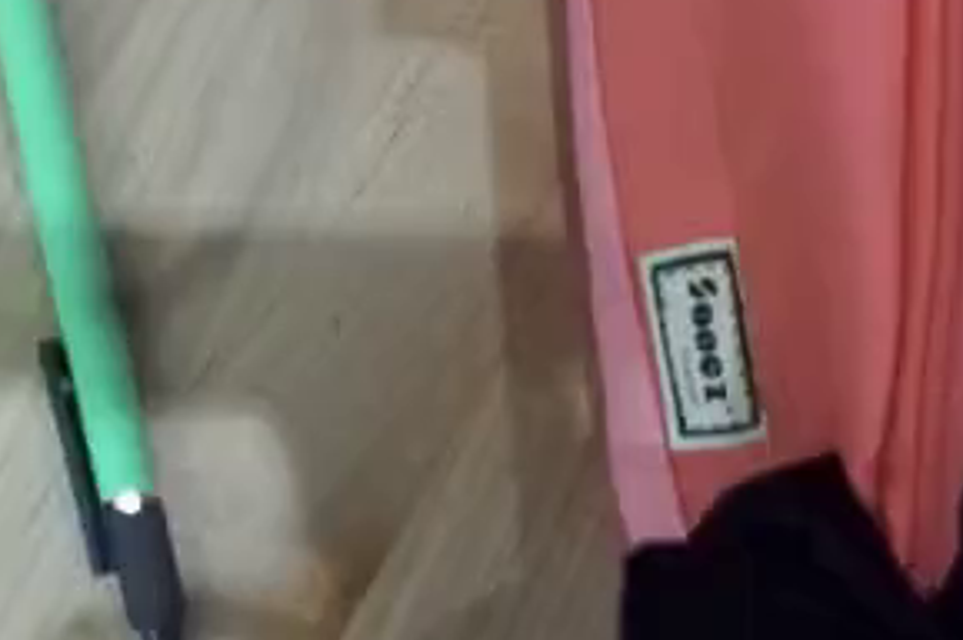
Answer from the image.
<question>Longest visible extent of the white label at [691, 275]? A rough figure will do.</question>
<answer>35 mm</answer>
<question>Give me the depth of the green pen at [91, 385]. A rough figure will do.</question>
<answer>216 mm</answer>
